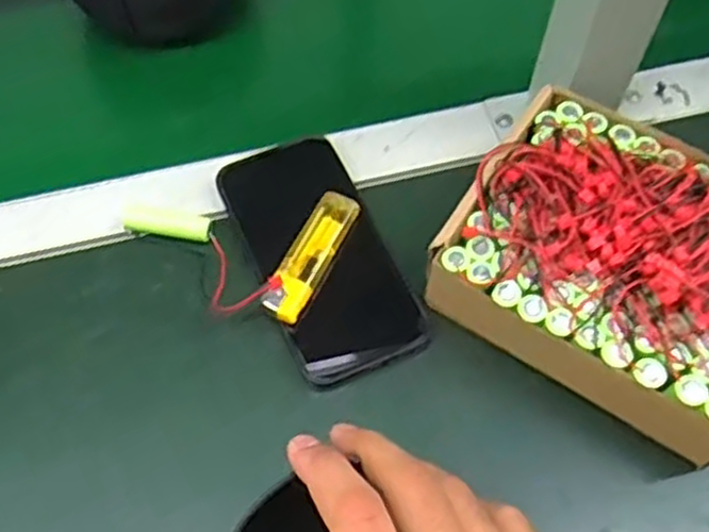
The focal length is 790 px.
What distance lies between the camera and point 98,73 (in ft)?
1.925

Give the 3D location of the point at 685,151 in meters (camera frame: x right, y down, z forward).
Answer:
(0.172, -0.060, 0.423)

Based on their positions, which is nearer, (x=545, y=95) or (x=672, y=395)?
(x=672, y=395)

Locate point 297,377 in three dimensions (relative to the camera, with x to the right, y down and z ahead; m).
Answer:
(-0.030, 0.057, 0.408)

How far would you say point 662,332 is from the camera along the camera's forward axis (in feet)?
1.219

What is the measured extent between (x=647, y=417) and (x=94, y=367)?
274 millimetres

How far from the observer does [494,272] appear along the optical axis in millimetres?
390

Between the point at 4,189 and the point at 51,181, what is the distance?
0.034 meters

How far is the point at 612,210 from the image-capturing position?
386 mm

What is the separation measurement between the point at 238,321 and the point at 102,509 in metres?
0.113

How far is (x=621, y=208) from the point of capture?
0.385 meters

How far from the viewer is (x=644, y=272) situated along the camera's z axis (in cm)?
38.0

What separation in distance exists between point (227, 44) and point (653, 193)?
342mm

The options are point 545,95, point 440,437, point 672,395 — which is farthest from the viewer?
point 545,95

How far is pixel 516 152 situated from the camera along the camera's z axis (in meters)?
0.412

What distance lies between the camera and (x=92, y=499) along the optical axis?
38.2 cm

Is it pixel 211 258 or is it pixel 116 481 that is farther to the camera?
pixel 211 258

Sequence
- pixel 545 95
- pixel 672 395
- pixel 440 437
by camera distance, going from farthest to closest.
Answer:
pixel 545 95 > pixel 440 437 > pixel 672 395

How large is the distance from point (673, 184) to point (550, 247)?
69 millimetres

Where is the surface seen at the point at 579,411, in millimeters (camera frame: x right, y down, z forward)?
(112, 73, 404)

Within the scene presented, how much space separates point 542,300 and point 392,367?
0.084 metres

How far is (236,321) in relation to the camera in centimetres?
41.5

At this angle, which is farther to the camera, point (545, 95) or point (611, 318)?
point (545, 95)
